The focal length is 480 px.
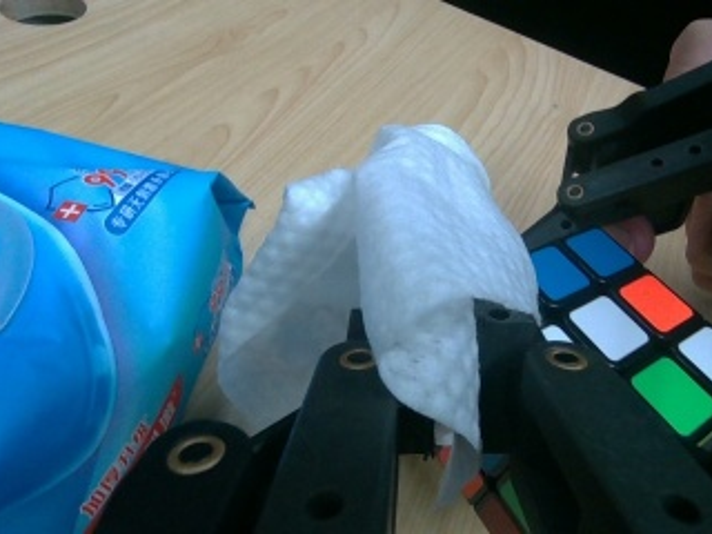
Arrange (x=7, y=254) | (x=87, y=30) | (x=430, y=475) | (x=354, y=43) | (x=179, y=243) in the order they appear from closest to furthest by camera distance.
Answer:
(x=7, y=254) → (x=179, y=243) → (x=430, y=475) → (x=87, y=30) → (x=354, y=43)

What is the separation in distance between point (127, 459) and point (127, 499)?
0.307 feet

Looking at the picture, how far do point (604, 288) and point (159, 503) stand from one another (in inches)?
4.10

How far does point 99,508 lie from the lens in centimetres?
12.7

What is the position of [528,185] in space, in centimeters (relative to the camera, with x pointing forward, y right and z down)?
(29.2, 10.7, -5.0)

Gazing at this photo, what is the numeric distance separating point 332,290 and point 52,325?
6.8cm

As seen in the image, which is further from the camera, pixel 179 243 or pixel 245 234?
pixel 245 234

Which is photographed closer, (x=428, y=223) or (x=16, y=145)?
(x=428, y=223)

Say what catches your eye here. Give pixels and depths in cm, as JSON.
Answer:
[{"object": "white wipe", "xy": [408, 256], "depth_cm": 8.1}, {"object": "blue wipe pack", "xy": [41, 334], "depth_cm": 11.5}]

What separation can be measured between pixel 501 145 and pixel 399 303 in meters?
0.268

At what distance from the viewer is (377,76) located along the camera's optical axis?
343mm

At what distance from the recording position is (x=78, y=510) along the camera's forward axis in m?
0.121

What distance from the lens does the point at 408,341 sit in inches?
2.93

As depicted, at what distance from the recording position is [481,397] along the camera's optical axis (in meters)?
0.077

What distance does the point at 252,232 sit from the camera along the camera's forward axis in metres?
0.238

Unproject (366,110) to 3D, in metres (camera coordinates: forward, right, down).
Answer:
(0.316, 0.007, -0.102)

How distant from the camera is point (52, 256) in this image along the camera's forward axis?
124 millimetres

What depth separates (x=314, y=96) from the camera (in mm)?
316
